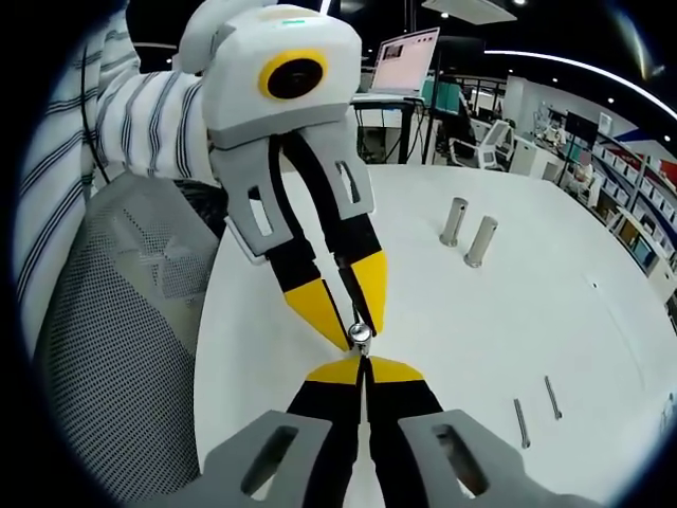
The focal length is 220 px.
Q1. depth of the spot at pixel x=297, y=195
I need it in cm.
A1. About 37.9 centimeters

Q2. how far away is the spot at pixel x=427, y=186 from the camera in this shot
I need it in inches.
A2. About 16.9 inches

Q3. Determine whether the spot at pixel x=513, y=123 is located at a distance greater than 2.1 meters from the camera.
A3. Yes

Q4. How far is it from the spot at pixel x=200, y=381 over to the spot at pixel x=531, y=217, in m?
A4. About 0.613 meters

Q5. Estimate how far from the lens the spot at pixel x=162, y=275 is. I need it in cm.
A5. About 17.4 centimeters

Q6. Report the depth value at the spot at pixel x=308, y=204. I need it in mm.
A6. About 353 millimeters

